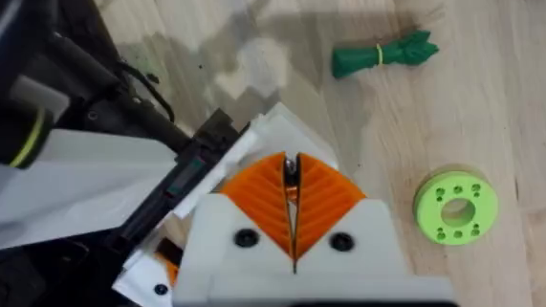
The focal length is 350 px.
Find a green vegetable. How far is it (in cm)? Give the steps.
Pixel: (384, 54)
Edge pixels: (330, 65), (433, 43)
Apparent size = sqrt((433 - 330)**2 + (65 - 43)**2) = 105 px
Real size ~ 9.8 cm
Depth = focal length * real size / apparent size = 350 * 9.8 / 105 = 32.7 cm
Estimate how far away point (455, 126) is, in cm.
38.3
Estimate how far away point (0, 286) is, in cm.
145.2
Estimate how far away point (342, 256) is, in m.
0.12
